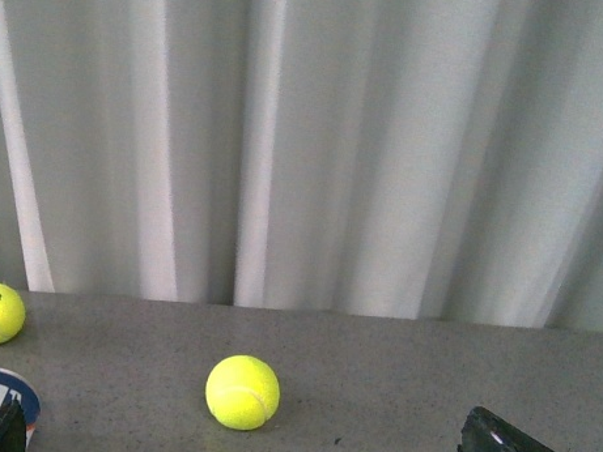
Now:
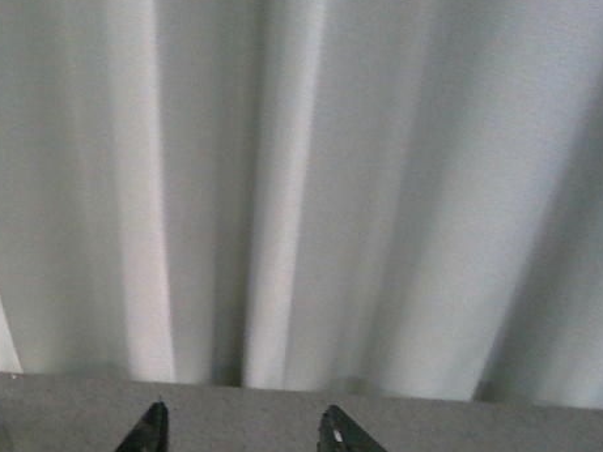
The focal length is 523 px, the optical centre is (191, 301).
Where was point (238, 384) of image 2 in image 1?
[229, 304]
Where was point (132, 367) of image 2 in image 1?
[143, 288]
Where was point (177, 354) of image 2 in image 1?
[178, 275]
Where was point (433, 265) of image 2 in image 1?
[380, 202]
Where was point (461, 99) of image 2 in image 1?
[393, 68]
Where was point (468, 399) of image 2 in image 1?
[415, 316]
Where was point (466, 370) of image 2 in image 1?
[409, 291]
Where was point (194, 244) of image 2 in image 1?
[192, 181]
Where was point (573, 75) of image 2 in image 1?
[469, 48]
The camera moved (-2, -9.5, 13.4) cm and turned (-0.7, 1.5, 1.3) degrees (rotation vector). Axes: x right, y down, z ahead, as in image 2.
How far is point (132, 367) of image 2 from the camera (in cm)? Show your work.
Match in image 1: (143, 288)
Lens distortion: small
Without the rotation = (143, 288) rotated by (0.7, -1.5, -1.3) degrees = (129, 283)
Disparity in y = 283 - 367 = -84 px
Pixels from centre = 283 - 301 = -18 px
Depth = (focal length * move down - pixels from centre * move ahead) / disparity = (523 * (-9.5) - (-18) * 13.4) / (-84) = (-4968.5 - (-241.2)) / (-84) = -4727.3 / (-84) = 56.3 cm
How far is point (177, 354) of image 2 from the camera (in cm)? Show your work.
Match in image 1: (178, 275)
Lens distortion: small
Without the rotation = (178, 275) rotated by (0.7, -1.5, -1.3) degrees = (164, 269)
Disparity in y = 269 - 354 = -85 px
Pixels from centre = 269 - 301 = -32 px
Depth = (focal length * move down - pixels from centre * move ahead) / disparity = (523 * (-9.5) - (-32) * 13.4) / (-85) = (-4968.5 - (-428.8)) / (-85) = -4539.7 / (-85) = 53.4 cm
